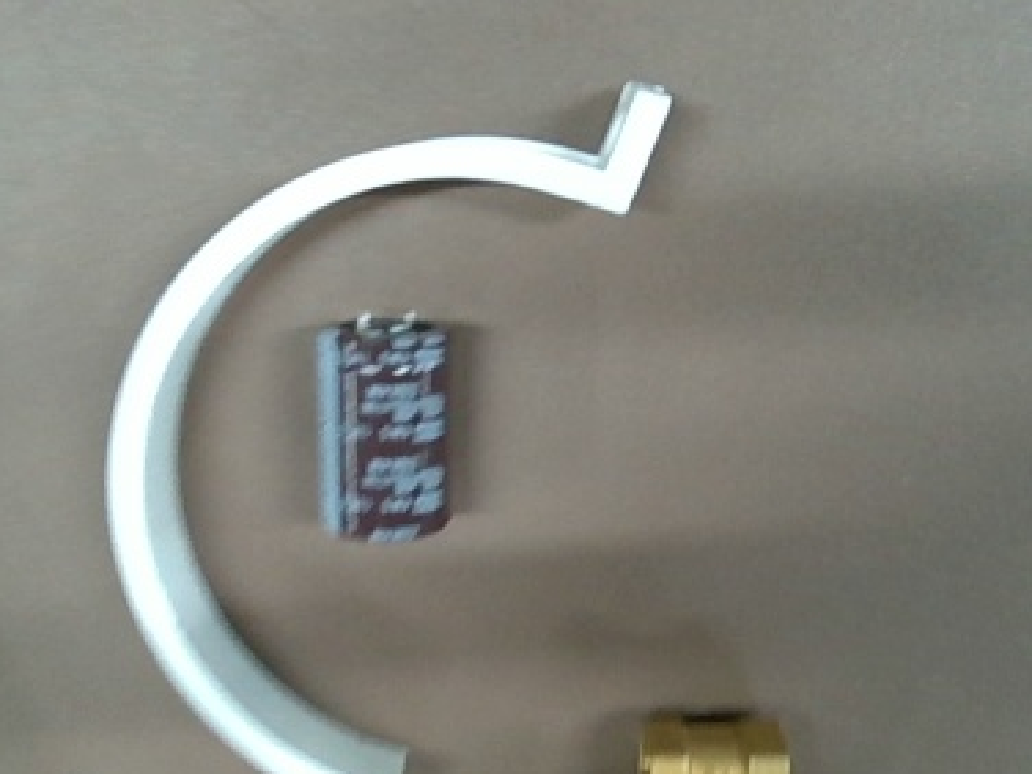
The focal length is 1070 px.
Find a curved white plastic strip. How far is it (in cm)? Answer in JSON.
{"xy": [341, 767], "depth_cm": 26.2}
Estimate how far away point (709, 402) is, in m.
0.254
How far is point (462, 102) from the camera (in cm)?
23.9
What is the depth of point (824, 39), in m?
0.234
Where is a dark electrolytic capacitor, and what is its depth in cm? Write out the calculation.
Location: (382, 366)
Endpoints: (382, 319), (382, 542)
Size in pixels = 542 − 319 = 223 px
Real size ≈ 4.9 cm
Depth = focal length × real size ÷ size in pixels = 1070 × 4.9 ÷ 223 = 23.5 cm
